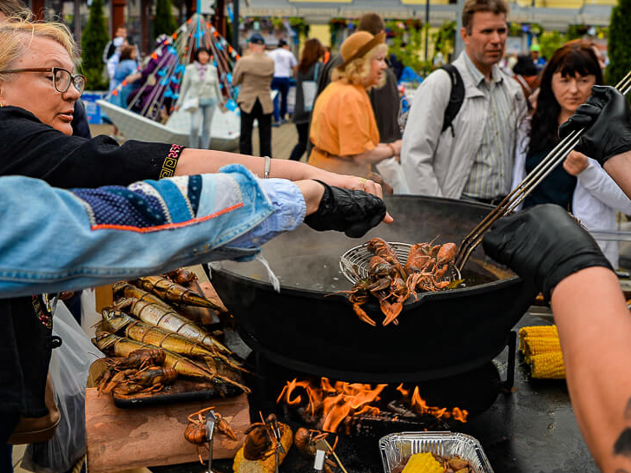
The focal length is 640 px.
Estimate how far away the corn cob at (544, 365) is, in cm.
231.1
